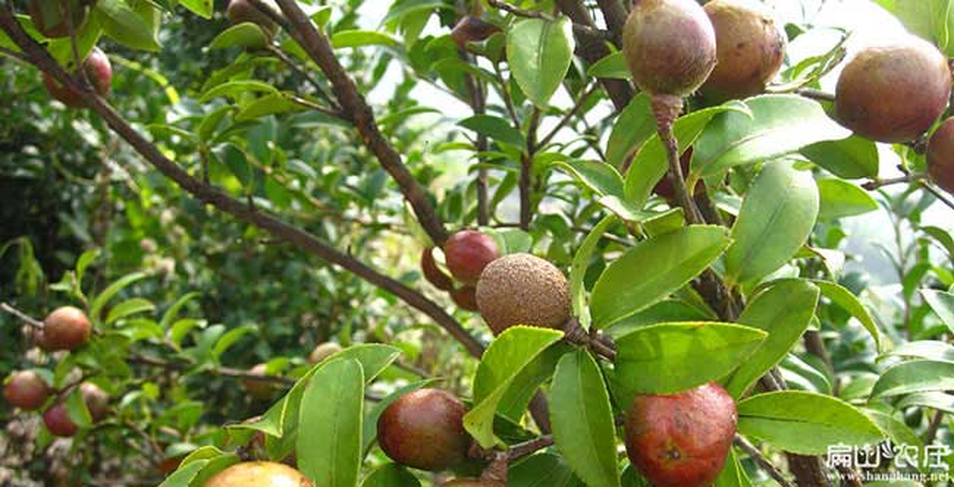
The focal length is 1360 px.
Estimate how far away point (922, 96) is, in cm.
46.5
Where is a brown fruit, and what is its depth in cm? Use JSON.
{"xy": [893, 91], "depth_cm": 46.3}
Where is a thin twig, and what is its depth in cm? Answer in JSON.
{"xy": [568, 116], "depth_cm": 66.0}
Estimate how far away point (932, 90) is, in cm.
46.7
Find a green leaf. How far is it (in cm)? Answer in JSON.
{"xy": [763, 132], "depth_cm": 44.8}
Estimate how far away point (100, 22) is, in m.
0.62
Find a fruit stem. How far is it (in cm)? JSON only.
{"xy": [672, 151], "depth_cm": 40.9}
